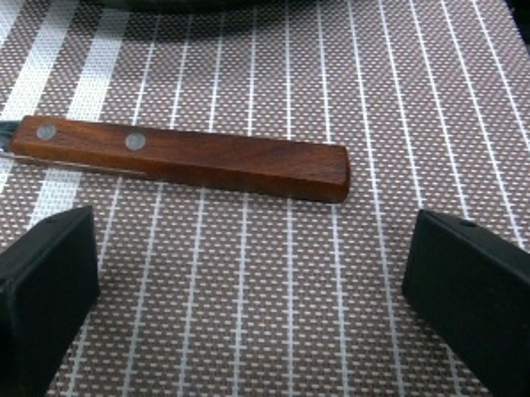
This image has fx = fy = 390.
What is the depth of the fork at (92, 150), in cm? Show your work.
Physical size ≈ 1.4 cm
Opposite edges: (91, 170), (95, 123)
Size in the image = sqrt((95 - 91)^2 + (170 - 123)^2) = 47 px
Depth = focal length * physical size / size in the image = 390 * 1.4 / 47 = 11.6 cm
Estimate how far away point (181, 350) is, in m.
0.093
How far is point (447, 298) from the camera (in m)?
0.076
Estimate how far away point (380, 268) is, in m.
0.103
